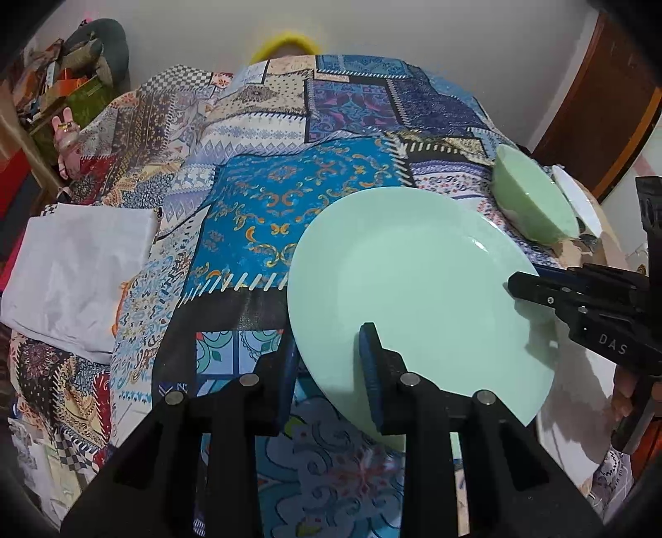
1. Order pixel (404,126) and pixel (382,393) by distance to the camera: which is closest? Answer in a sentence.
It looks like pixel (382,393) is nearer.
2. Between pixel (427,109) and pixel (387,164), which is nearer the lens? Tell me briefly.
Pixel (387,164), by the look of it.
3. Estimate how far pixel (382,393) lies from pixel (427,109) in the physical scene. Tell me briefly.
Around 587 mm, point to point.
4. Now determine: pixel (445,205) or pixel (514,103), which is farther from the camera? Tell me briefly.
Farther: pixel (514,103)
